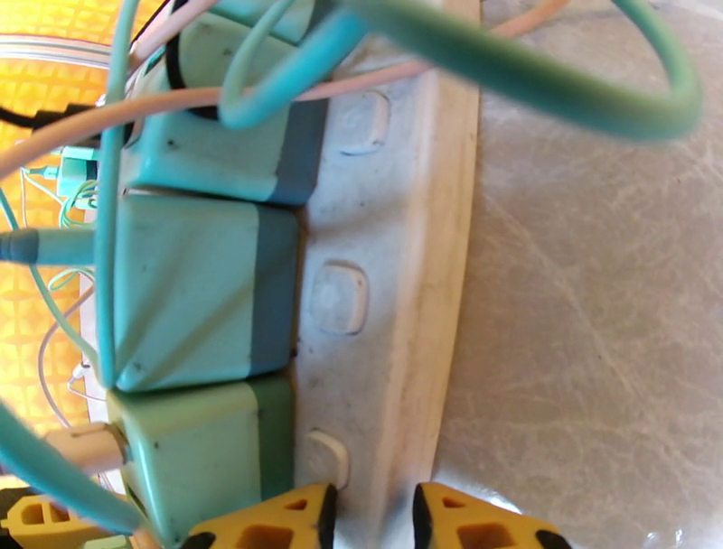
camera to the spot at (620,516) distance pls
The depth at the spot at (620,516) is 2.8 inches.

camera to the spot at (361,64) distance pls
The depth at the spot at (361,64) is 3.4 inches.

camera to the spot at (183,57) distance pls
The depth at the spot at (183,57) is 2.5 inches.

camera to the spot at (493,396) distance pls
The depth at the spot at (493,396) is 3.7 inches.

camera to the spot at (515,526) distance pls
The depth at the spot at (515,526) is 2.5 inches.

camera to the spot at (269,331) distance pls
The depth at the spot at (269,331) is 3.6 inches.

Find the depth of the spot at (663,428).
Seen from the camera, the spot at (663,428) lies at a depth of 2.6 inches.

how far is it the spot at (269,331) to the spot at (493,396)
Straight-line distance, the spot at (269,331) to the spot at (493,396): 2.4 inches.

